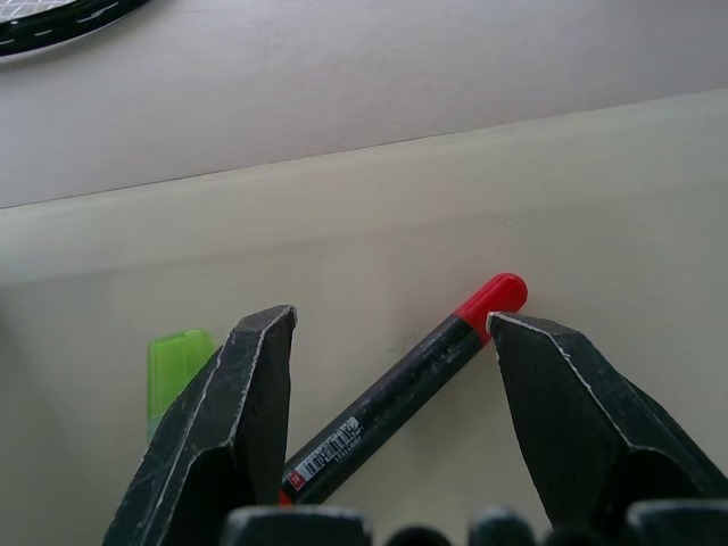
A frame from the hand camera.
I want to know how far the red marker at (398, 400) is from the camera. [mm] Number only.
159
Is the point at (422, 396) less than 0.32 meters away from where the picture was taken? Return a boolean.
true
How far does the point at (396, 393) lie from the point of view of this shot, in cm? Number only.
16.0
